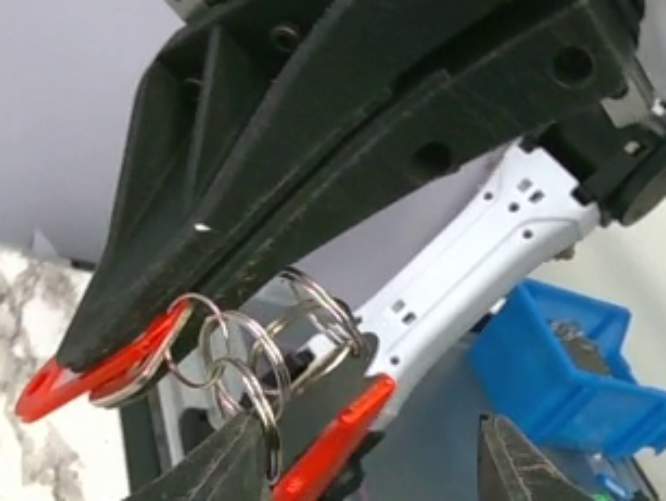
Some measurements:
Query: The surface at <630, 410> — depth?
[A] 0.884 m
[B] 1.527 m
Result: [A] 0.884 m
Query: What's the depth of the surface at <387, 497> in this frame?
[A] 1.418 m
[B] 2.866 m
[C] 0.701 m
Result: [C] 0.701 m
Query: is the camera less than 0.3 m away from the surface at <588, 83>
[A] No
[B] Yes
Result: [B] Yes
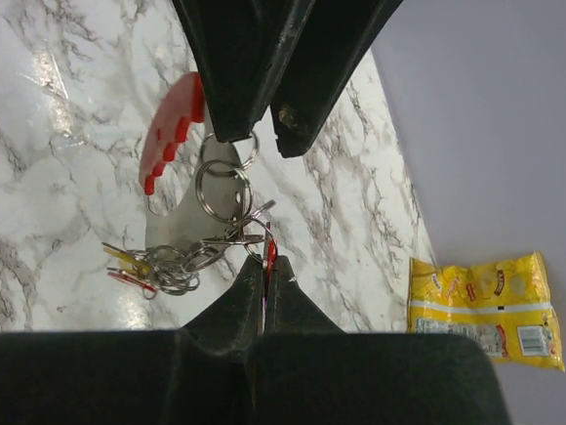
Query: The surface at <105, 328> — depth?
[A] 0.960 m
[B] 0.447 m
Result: [B] 0.447 m
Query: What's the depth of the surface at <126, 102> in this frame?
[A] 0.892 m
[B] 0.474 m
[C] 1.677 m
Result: [B] 0.474 m
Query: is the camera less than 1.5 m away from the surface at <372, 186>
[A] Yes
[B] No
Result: [A] Yes
